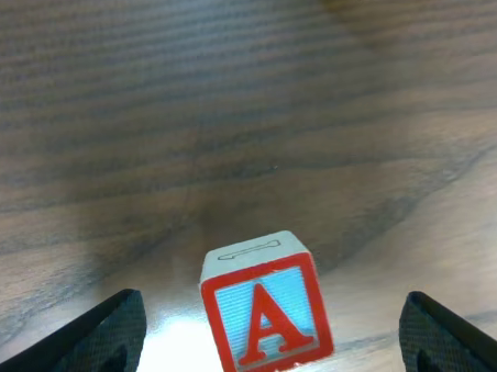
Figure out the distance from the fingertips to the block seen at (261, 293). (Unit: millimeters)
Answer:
About 11 millimeters.
